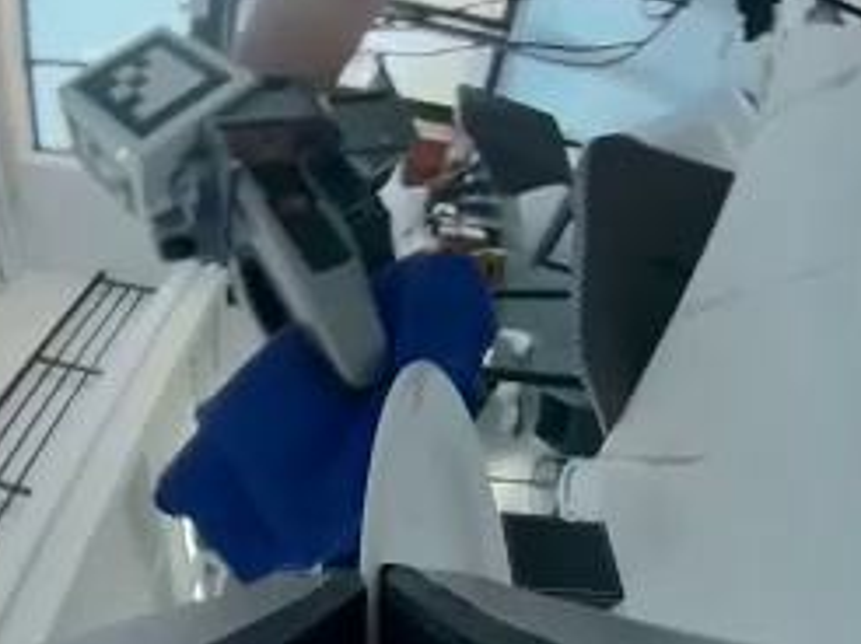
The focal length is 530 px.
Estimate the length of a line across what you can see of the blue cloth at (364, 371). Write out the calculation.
Physical size: about 14.8 cm
Endpoints: (220, 555), (453, 258)
Size in pixels = sqrt((453 - 220)^2 + (555 - 258)^2) = 377 px
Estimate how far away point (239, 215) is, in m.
0.217
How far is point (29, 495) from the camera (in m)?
3.297
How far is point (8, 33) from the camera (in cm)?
401.9
